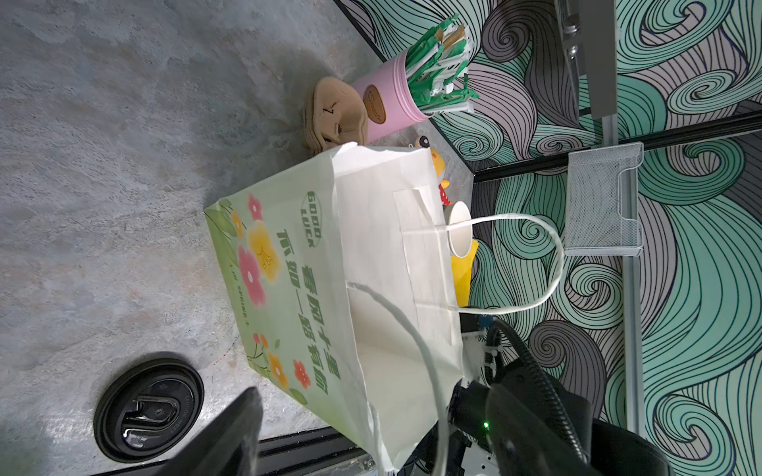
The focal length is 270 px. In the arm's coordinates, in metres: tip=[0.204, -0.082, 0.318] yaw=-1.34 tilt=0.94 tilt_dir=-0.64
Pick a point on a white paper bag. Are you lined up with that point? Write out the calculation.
White paper bag: pixel (308, 240)
Where the gripper would land if it went straight down: (174, 309)
Error right in the picture ≈ 0.028 m
Error up in the picture ≈ 0.060 m
Picture right, in the arm's axes = (cos(yaw), sin(yaw)) = (cos(-1.34), sin(-1.34)) = (0.229, -0.973)
Picture up, in the arm's axes = (-sin(yaw), cos(yaw)) = (0.973, 0.229)
Move = error right · picture right + error up · picture up = 0.028 · (0.229, -0.973) + 0.060 · (0.973, 0.229) = (0.065, -0.014) m
New position = tip + move = (0.204, -0.082) + (0.065, -0.014) = (0.269, -0.096) m
Length of the move = √(0.065² + (-0.014)²) = 0.066 m
Lined up (within 0.02 m)? 0.066 ≥ 0.02, so no
